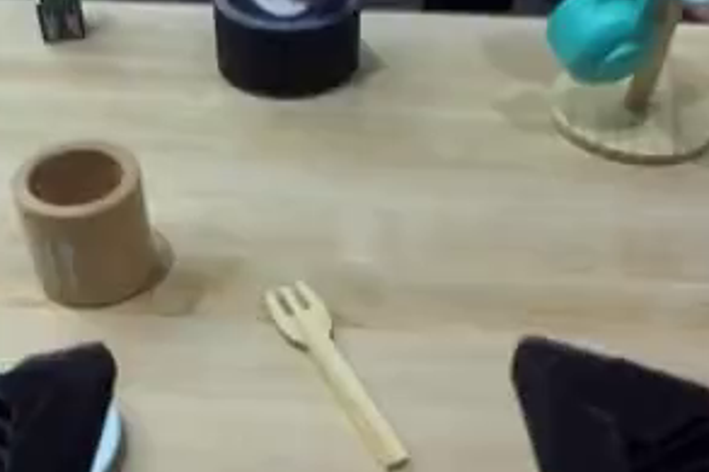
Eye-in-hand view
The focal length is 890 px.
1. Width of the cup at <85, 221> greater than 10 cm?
No.
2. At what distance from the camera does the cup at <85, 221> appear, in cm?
Around 38.9 cm.
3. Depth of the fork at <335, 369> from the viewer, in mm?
Around 393 mm.
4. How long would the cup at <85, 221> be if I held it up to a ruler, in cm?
Around 7.8 cm.
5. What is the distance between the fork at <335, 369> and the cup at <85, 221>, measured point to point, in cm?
Around 12.7 cm.
